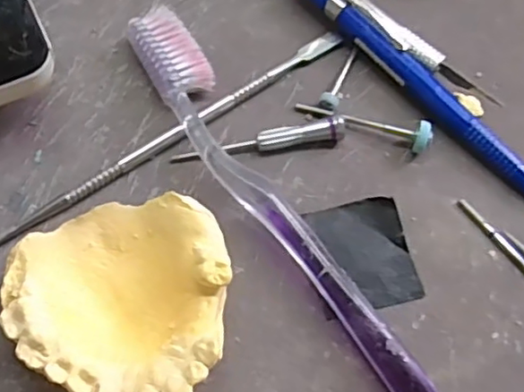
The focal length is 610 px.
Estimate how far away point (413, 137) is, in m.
0.205
